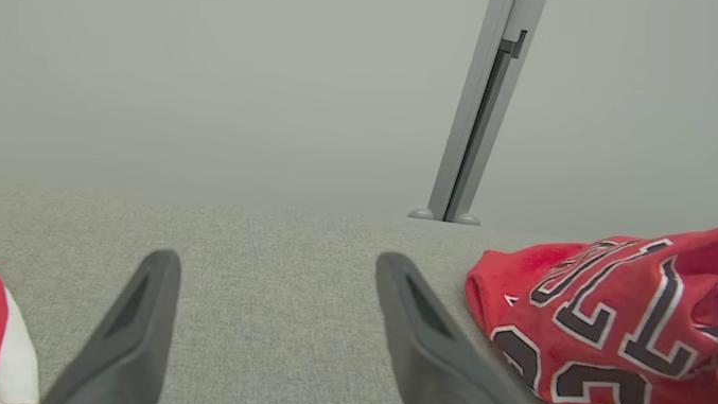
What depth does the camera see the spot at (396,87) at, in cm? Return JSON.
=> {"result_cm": 70.9}
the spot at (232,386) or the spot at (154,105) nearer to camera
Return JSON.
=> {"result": "spot at (232,386)"}
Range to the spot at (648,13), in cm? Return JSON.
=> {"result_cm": 70.5}
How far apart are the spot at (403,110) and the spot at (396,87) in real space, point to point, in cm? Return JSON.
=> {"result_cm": 3.4}
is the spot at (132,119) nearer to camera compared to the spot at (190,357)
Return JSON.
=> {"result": false}
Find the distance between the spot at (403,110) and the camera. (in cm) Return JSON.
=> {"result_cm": 72.3}
